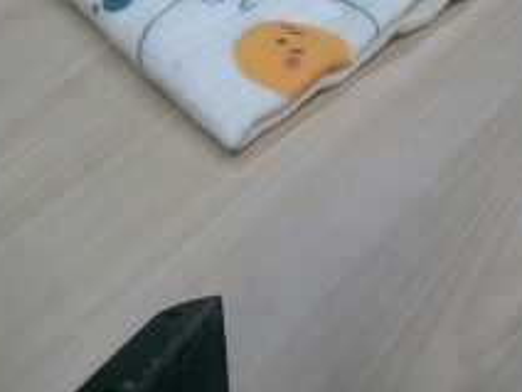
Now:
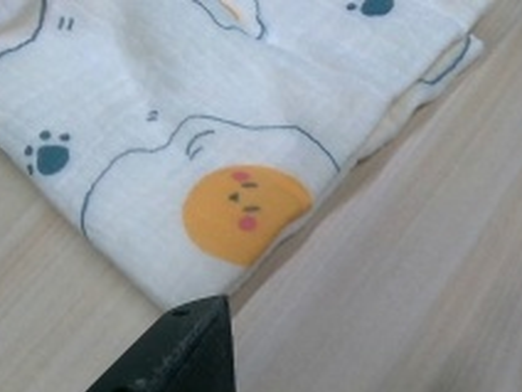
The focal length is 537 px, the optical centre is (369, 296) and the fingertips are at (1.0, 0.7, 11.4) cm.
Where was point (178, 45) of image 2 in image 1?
out of view
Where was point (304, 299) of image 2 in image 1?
[338, 140]
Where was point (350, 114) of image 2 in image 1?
out of view
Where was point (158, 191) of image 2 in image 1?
[212, 31]
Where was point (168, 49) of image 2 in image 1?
out of view
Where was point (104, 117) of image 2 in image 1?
out of view
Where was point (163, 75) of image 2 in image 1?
out of view
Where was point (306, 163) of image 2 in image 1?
[349, 24]
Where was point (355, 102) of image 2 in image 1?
out of view
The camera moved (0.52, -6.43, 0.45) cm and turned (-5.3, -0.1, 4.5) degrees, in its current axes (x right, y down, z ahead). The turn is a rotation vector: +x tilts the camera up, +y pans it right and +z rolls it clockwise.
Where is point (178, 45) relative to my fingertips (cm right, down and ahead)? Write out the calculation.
Match in image 1: out of view, so can't triangulate
Depth by eye ≈ 17.4 cm
Right of the camera = (x - centre x) * depth / focal length = (178 - 369) * 17.4 / 537 = -6.2 cm
Down from the camera = (y - centre y) * depth / focal length = (45 - 296) * 17.4 / 537 = -8.1 cm
From the fingertips = (right, down, depth) - fingertips = (-6.2, -8.1, 17.4) - (1.0, 0.7, 11.4) = (-7.2, -8.8, 6.0) cm
Would closing now pinch that exact spot? no
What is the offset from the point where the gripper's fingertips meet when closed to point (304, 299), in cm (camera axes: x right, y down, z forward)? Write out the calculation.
Match in image 1: (338, 140)
Lens distortion: small
With the camera's turn undone = (338, 140) rotated by (5.3, 0.1, -4.5) degrees = (323, 88)
Parallax in y = 88 - 299 = -211 px
Pixels from centre = 88 - 296 = -208 px
Depth = (focal length * move down - pixels from centre * move ahead) / parallax = (537 * (-6.43) - (-208) * 0.45) / (-211) = (-3452.91 - (-93.6)) / (-211) = -3359.31 / (-211) = 15.9 cm
Right of the camera = (x - centre x) * depth / focal length = (304 - 369) * 15.9 / 537 = -1.9 cm
Down from the camera = (y - centre y) * depth / focal length = (299 - 296) * 15.9 / 537 = 0.1 cm
From the fingertips = (right, down, depth) - fingertips = (-1.9, 0.1, 15.9) - (1.0, 0.7, 11.4) = (-2.9, -0.6, 4.5) cm
Would closing now pinch that exact spot? no
